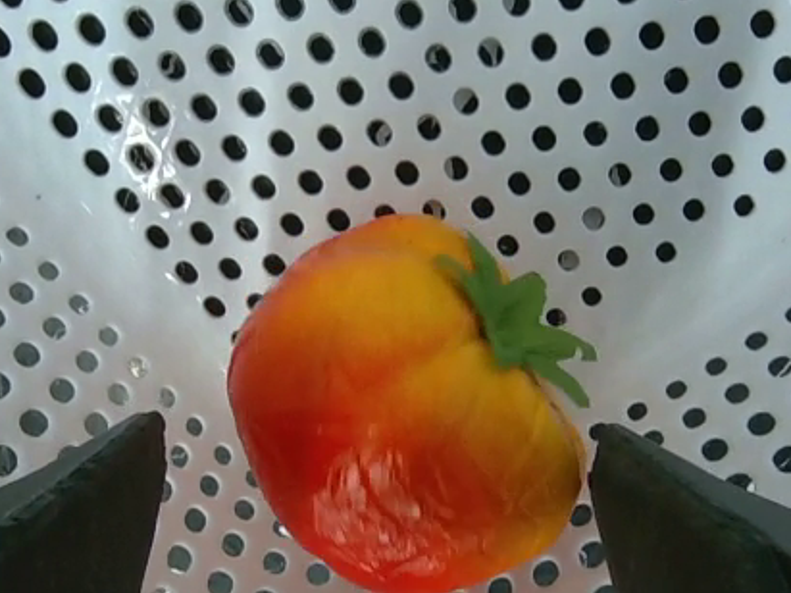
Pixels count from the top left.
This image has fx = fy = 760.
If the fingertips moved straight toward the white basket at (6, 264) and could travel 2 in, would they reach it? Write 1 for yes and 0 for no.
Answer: 0
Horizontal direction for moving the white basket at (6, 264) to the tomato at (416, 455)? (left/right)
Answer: right
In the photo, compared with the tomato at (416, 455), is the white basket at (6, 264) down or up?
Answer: up
